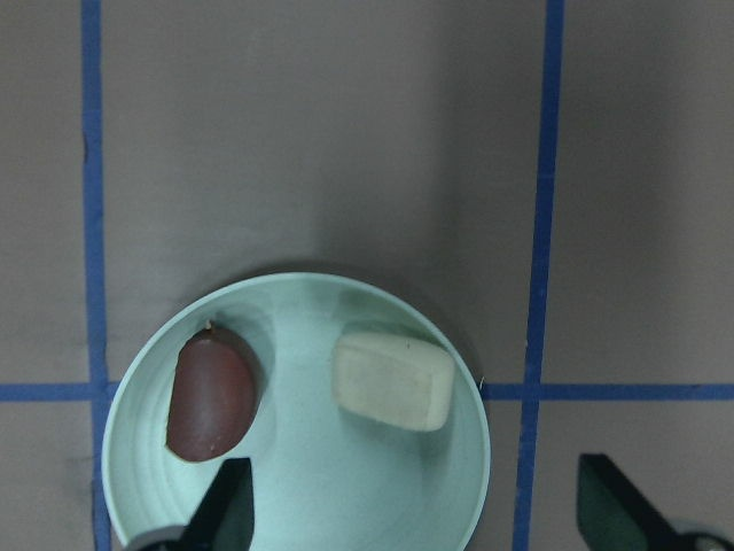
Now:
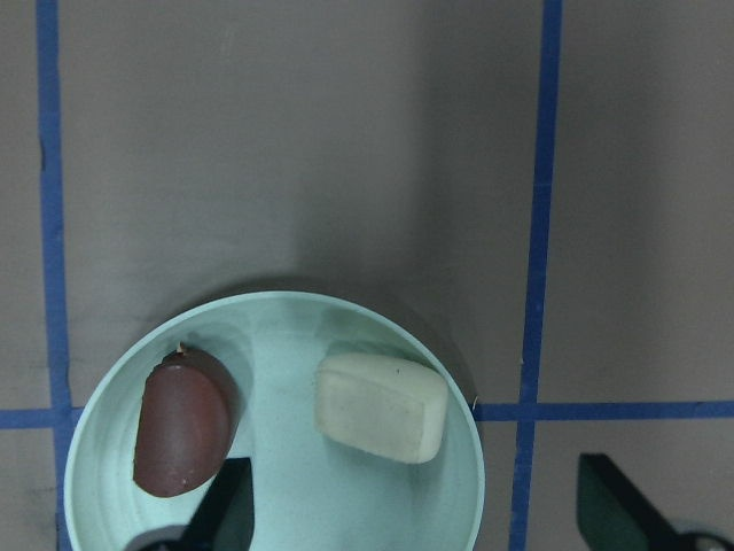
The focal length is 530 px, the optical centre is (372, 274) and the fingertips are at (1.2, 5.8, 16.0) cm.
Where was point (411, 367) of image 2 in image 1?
[421, 344]
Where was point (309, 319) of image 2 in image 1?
[327, 301]
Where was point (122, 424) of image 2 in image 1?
[154, 397]
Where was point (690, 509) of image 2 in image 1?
[691, 490]
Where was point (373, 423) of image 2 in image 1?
[384, 393]
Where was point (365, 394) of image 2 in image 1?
[377, 367]
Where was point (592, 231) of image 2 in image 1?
[595, 221]
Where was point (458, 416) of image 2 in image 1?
[465, 392]
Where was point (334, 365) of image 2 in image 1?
[349, 341]
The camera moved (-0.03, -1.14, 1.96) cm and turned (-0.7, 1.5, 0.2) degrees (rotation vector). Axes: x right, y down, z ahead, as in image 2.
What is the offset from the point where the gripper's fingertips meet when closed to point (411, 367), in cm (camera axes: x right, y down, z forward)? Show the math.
Same point in image 1: (421, 344)
Lens distortion: small
Without the rotation = (421, 344) rotated by (0.7, -1.5, -0.2) degrees = (407, 337)
Disparity in y = 337 - 367 = -30 px
Pixels from centre = 337 - 274 = 63 px
Depth = (focal length * move down - pixels from centre * move ahead) / disparity = (530 * (-1.14) - 63 * 1.96) / (-30) = (-604.2 - 123.48) / (-30) = -727.68 / (-30) = 24.3 cm
Right of the camera = (x - centre x) * depth / focal length = (411 - 372) * 24.3 / 530 = 1.8 cm
Down from the camera = (y - centre y) * depth / focal length = (367 - 274) * 24.3 / 530 = 4.3 cm
From the fingertips = (right, down, depth) - fingertips = (1.8, 4.3, 24.3) - (1.2, 5.8, 16.0) = (0.6, -1.5, 8.3) cm
Would closing now pinch that exact spot? no
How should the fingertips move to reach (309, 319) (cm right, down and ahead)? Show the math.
Same point in image 1: (327, 301)
Lens distortion: small
Without the rotation = (327, 301) rotated by (0.7, -1.5, -0.2) degrees = (313, 295)
Disparity in y = 295 - 319 = -24 px
Pixels from centre = 295 - 274 = 21 px
Depth = (focal length * move down - pixels from centre * move ahead) / disparity = (530 * (-1.14) - 21 * 1.96) / (-24) = (-604.2 - 41.16) / (-24) = -645.36 / (-24) = 26.9 cm
Right of the camera = (x - centre x) * depth / focal length = (309 - 372) * 26.9 / 530 = -3.2 cm
Down from the camera = (y - centre y) * depth / focal length = (319 - 274) * 26.9 / 530 = 2.3 cm
From the fingertips = (right, down, depth) - fingertips = (-3.2, 2.3, 26.9) - (1.2, 5.8, 16.0) = (-4.4, -3.5, 10.9) cm
Would closing now pinch that exact spot? no
